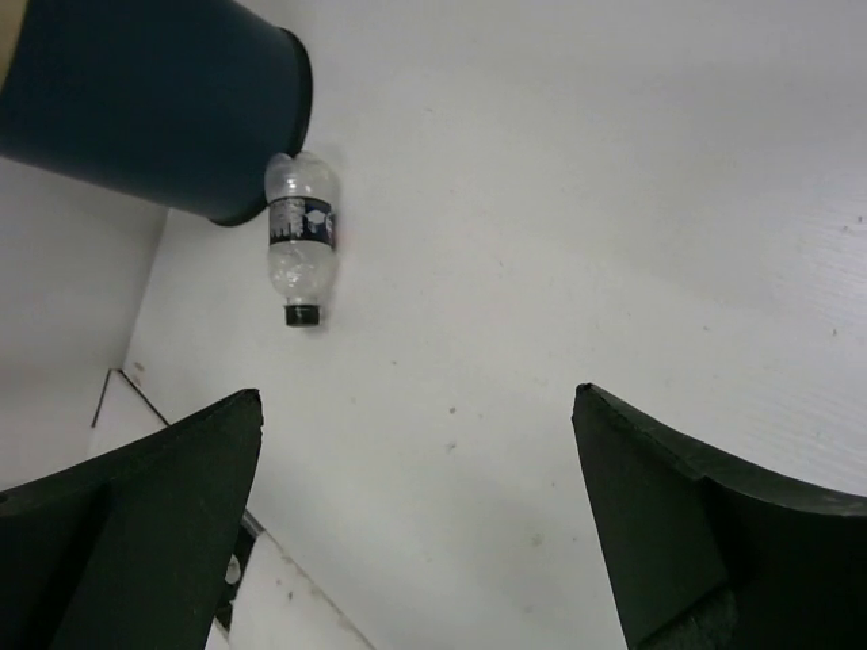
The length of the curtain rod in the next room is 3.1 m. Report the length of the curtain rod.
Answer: The curtain rod is 3.1 m long.
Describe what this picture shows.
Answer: A clear plastic bottle with a dark label and black cap lies on a whitish surface beside a dark blue-green container-like object, with two dark gripper fingers in the foreground.
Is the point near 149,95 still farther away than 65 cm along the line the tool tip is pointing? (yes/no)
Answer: no
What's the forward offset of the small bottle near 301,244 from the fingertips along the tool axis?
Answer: 27.0 cm
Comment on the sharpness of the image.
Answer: Slightly soft and grainy
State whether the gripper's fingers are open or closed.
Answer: Open
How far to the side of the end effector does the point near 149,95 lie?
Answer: 23.0 cm to the left
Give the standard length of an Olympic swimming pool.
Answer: 50 metres
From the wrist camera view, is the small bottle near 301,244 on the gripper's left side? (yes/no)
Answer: yes
